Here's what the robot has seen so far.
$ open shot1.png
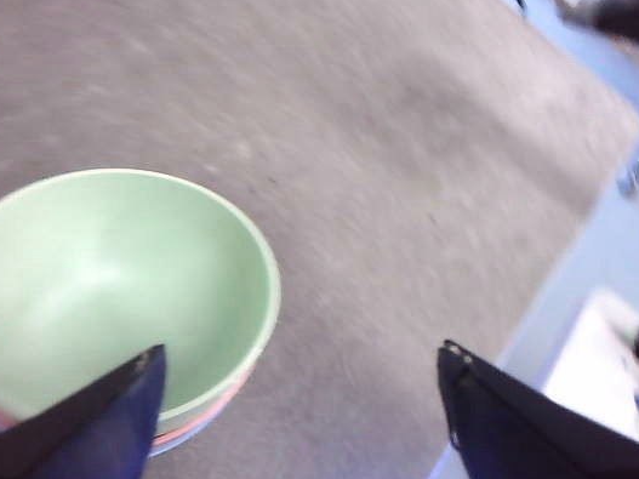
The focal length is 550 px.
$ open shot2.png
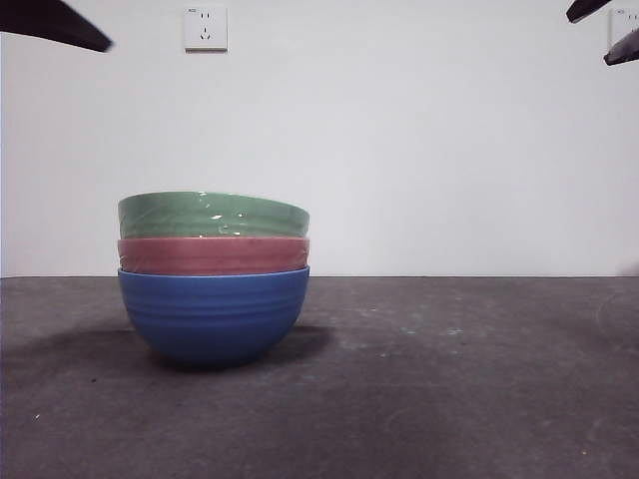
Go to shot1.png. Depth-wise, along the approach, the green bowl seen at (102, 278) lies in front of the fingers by 19.7 centimetres.
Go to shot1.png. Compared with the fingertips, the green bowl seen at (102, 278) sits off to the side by 12.4 centimetres to the left.
